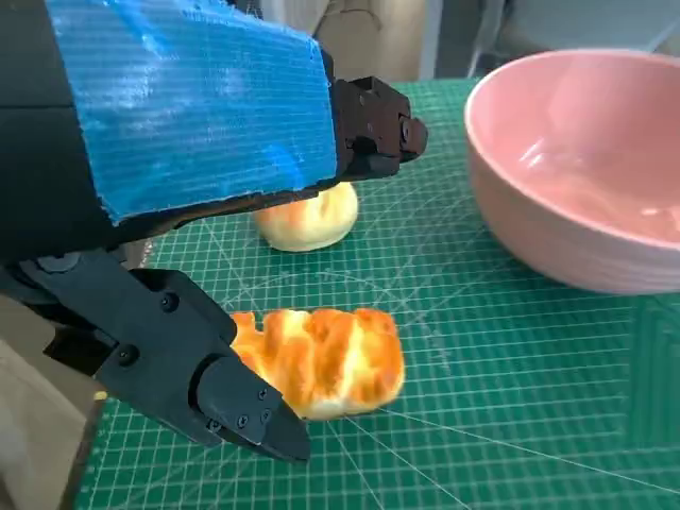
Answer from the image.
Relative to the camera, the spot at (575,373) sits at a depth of 0.25 meters.
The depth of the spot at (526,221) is 0.23 meters.
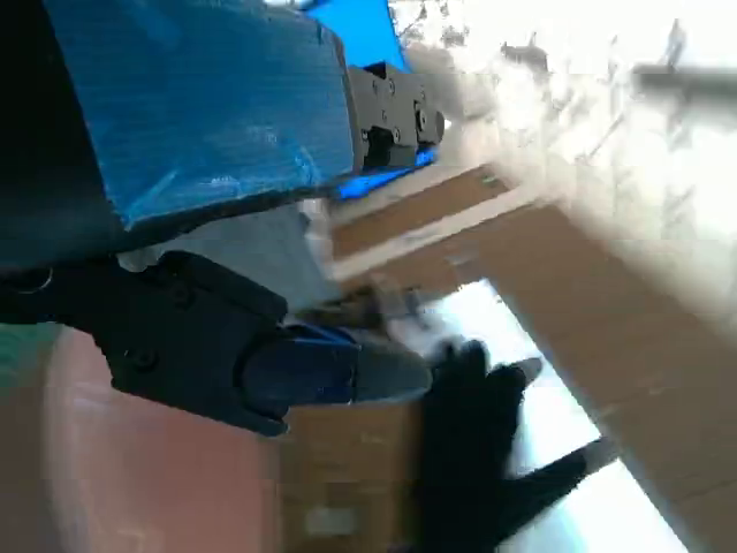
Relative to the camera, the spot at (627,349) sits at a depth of 2.35 meters.
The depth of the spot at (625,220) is 3.07 meters.
